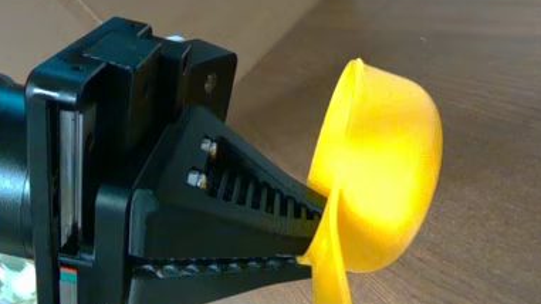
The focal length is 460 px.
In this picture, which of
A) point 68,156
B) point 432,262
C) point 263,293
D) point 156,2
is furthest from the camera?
point 156,2

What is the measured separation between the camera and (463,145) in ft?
1.36

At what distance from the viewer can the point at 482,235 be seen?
34.1 centimetres

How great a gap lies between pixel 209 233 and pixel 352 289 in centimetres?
28.0

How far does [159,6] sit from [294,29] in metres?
0.26

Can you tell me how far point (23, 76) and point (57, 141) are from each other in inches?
29.41

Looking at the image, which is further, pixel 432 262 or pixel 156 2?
pixel 156 2

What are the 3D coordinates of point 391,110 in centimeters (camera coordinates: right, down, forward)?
(3.3, -1.1, 12.7)

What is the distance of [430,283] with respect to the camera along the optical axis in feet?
1.11

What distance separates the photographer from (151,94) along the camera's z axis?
14.4 cm

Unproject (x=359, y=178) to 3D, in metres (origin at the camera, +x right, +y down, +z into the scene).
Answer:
(0.023, 0.007, 0.121)

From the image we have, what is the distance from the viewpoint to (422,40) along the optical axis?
0.58m

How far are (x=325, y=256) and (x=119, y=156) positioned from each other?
0.07 meters

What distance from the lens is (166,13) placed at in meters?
0.83

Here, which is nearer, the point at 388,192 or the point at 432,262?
the point at 388,192

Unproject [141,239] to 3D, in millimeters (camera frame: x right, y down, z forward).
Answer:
(-35, 24, 123)

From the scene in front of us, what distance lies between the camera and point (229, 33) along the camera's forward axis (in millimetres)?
876

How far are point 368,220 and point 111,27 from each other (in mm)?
96

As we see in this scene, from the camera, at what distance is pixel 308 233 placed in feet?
0.47

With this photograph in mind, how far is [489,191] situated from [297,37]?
56.5 centimetres

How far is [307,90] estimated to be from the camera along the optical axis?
0.69 m

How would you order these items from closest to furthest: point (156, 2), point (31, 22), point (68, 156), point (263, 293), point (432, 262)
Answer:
point (68, 156), point (432, 262), point (263, 293), point (31, 22), point (156, 2)

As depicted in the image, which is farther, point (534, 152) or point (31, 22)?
point (31, 22)
